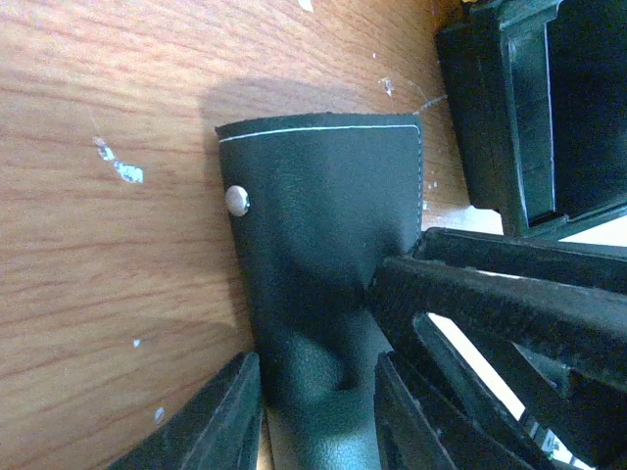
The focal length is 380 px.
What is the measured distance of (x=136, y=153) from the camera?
7.4 cm

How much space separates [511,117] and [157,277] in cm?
14.9

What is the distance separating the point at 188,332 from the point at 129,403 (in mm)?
18

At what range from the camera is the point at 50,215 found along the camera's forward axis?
64mm

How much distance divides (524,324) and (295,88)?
0.08 metres

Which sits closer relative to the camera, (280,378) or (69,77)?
(69,77)

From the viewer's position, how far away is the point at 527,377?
104 mm

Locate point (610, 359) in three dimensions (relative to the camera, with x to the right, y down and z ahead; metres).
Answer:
(0.048, 0.020, 0.060)

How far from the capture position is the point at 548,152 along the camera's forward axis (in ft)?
0.56

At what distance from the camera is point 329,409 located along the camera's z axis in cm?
9.8

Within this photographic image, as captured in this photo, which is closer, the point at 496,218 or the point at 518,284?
the point at 518,284

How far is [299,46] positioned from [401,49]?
0.06 meters

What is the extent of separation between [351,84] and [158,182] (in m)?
0.08

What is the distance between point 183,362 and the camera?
8.4cm

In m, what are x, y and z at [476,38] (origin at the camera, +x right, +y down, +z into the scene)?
(0.063, -0.074, 0.143)

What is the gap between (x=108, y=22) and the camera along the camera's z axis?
0.227ft

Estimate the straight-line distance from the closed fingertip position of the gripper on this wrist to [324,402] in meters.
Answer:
0.008

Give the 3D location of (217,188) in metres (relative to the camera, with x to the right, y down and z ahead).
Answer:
(-0.022, -0.011, 0.089)

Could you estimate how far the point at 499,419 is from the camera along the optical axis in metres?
0.08

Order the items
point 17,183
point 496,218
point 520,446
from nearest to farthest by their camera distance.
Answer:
point 17,183 → point 520,446 → point 496,218

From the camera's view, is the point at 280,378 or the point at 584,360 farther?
the point at 280,378

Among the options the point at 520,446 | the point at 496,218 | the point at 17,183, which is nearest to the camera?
the point at 17,183

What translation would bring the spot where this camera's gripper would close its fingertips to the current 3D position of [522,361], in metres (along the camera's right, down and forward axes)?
(0.057, 0.000, 0.010)

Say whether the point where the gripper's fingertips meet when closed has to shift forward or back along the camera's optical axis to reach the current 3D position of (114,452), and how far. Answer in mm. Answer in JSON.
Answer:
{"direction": "back", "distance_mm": 22}

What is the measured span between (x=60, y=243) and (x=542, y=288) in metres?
0.09

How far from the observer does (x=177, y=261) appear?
0.08 metres

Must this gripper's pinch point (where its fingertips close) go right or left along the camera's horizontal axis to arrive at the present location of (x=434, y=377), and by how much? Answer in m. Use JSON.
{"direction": "right", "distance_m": 0.027}
